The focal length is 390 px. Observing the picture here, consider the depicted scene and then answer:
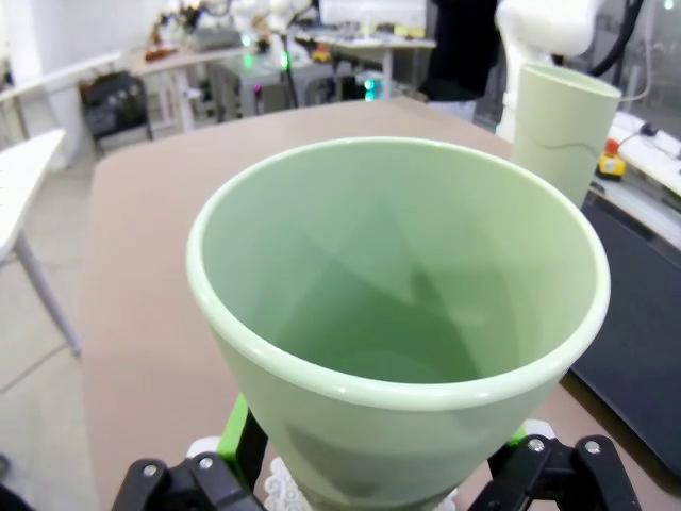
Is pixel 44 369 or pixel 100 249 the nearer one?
pixel 100 249

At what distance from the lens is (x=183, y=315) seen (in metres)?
0.268

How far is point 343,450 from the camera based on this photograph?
63 millimetres

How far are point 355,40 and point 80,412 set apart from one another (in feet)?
6.907

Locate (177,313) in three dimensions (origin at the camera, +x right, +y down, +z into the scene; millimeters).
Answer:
(-120, 38, 269)

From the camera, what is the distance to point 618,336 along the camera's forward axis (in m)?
0.243

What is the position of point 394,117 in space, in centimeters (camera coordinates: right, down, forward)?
(9.1, -24.1, 61.7)

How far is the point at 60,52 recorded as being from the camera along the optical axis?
8.738ft

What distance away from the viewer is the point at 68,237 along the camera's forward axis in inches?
72.39

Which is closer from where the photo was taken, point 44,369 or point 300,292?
point 300,292

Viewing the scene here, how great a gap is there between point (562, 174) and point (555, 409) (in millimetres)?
171

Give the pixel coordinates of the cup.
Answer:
(404, 319)

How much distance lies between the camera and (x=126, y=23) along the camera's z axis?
11.000 ft

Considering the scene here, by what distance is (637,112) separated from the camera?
1363mm

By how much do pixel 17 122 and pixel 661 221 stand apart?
12.845 feet

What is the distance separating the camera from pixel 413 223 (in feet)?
0.389

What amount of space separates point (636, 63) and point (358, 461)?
2.068m

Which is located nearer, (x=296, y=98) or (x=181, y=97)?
(x=181, y=97)
